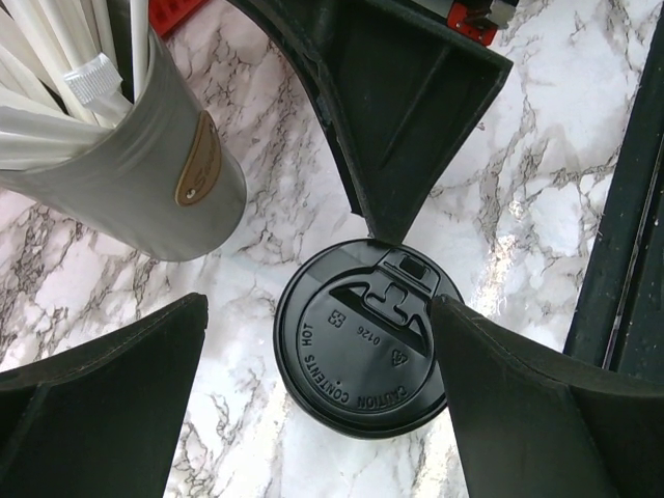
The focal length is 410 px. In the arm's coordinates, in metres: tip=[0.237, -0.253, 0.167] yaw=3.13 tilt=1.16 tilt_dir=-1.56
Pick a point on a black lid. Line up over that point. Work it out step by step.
Black lid: at (363, 342)
Where the gripper would land: (324, 316)
Gap right in the image ≈ 0.017 m
Gap up in the image ≈ -0.012 m
Image right, in the arm's axes = (cos(yaw), sin(yaw)) = (cos(3.13), sin(3.13)) = (-1.000, 0.012)
Image up, in the arm's axes = (-sin(yaw), cos(yaw)) = (-0.012, -1.000)
Move = gap right · image right + gap up · image up = 0.017 · (-1.000, 0.012) + (-0.012) · (-0.012, -1.000) = (-0.017, 0.012) m
Target = tip + move = (0.237, -0.253) + (-0.017, 0.012) = (0.220, -0.241) m
Distance to move = √((-0.017)² + 0.012²) = 0.021 m
Lined up already (within 0.02 m)? 0.021 ≥ 0.02, so no
